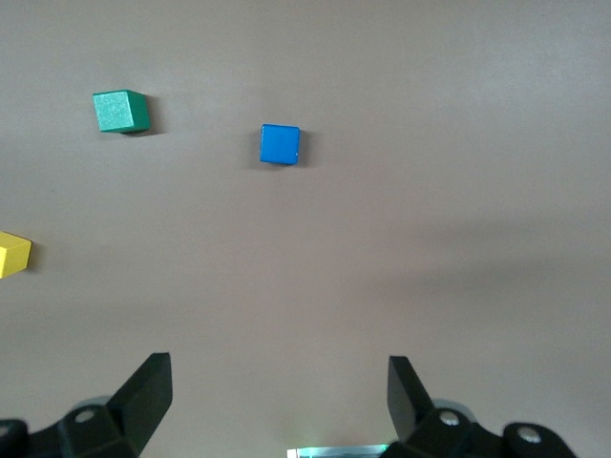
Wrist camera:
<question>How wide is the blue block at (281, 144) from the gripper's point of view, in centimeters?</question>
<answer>About 5.2 cm across.</answer>
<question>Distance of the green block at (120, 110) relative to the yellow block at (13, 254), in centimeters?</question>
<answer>My estimate is 27.7 cm.</answer>
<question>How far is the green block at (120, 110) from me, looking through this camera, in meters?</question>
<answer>About 0.488 m from the camera.</answer>
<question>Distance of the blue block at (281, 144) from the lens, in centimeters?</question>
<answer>Somewhere near 48.7 cm.</answer>
